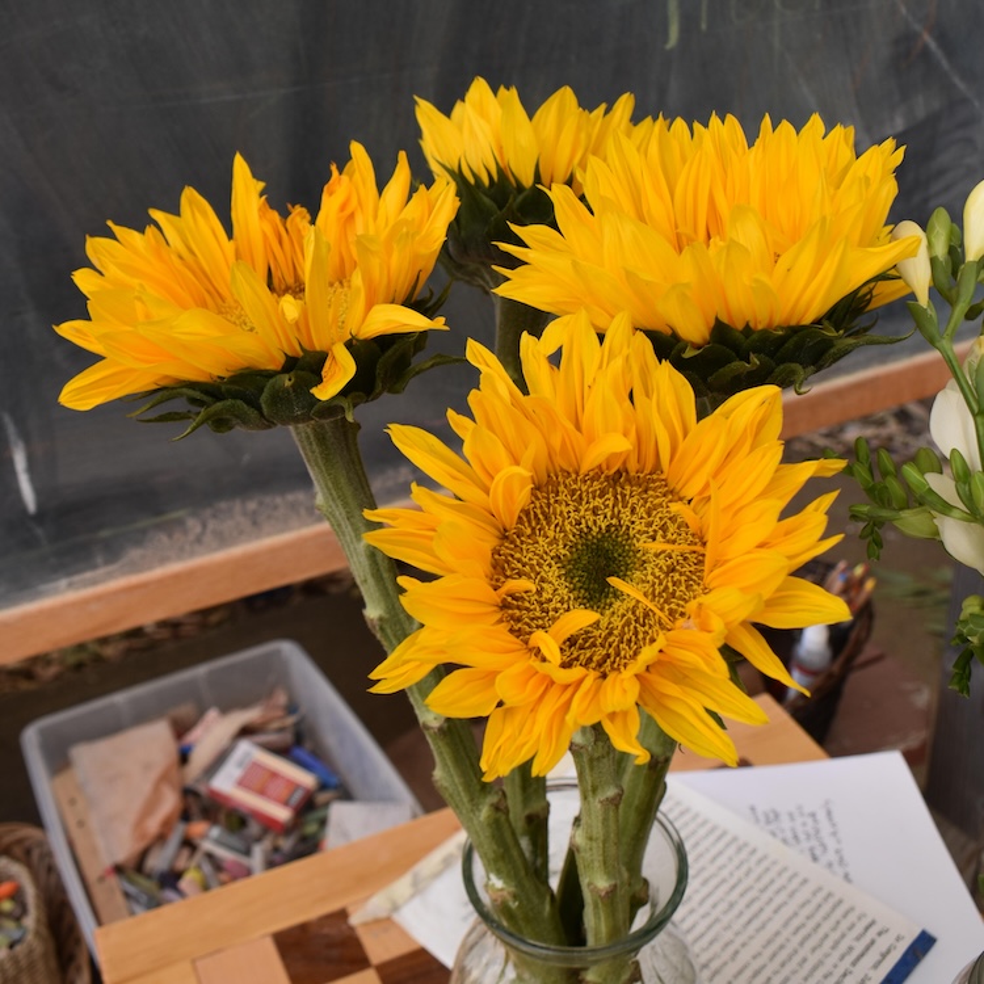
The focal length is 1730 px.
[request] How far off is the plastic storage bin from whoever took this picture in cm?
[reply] 152.9
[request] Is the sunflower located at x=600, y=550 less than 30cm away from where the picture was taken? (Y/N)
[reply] N.
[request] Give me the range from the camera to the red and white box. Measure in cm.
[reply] 142.2
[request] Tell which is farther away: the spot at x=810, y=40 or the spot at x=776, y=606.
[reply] spot at x=810, y=40
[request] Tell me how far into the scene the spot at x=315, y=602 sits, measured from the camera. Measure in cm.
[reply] 192.9
